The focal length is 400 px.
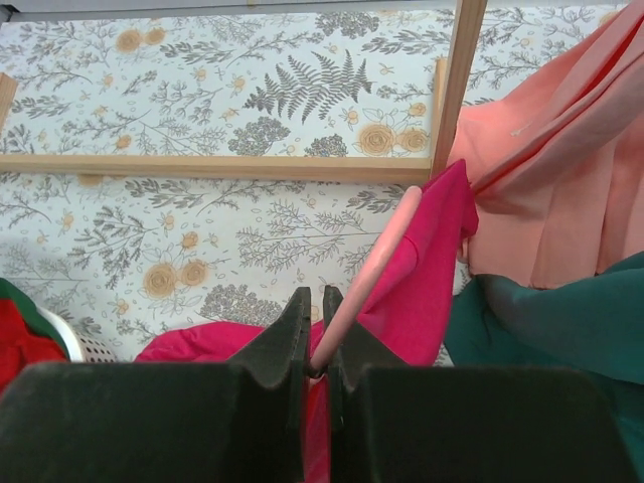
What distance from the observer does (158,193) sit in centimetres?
47.4

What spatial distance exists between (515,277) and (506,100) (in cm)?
19.1

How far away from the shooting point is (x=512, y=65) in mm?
438

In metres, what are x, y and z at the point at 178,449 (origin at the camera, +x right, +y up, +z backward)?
(-0.011, -0.016, -0.030)

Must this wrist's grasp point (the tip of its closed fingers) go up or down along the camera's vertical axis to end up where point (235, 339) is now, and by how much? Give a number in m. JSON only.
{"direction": "down", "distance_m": 0.072}

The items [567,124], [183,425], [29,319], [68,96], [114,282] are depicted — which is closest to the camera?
[183,425]

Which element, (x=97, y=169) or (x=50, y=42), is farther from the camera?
(x=50, y=42)

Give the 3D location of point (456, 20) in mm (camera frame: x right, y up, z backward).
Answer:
(74, 124, -216)

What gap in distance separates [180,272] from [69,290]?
0.141 metres

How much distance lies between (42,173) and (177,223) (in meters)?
0.219

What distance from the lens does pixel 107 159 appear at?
0.463 m

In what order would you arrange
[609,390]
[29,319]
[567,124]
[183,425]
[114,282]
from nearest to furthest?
[183,425], [567,124], [609,390], [29,319], [114,282]

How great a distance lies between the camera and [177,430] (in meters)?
0.031

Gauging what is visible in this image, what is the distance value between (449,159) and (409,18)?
221mm

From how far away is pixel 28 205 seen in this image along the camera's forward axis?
50.4cm

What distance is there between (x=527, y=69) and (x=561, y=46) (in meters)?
0.046

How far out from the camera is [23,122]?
1.790 ft

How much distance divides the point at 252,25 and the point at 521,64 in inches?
13.36

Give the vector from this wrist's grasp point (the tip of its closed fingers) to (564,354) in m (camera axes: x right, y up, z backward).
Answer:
(0.144, -0.045, -0.082)

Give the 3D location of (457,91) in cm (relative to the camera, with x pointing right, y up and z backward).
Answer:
(8.8, 10.1, -25.6)

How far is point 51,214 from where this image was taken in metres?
0.494

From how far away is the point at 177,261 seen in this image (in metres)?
0.445

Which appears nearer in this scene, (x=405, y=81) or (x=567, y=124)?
(x=567, y=124)

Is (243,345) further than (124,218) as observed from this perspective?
No

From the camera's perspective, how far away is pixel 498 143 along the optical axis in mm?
395

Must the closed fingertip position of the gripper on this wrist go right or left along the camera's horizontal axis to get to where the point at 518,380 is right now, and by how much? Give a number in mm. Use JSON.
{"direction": "right", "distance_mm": 18}

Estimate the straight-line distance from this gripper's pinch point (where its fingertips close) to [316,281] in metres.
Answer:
0.263
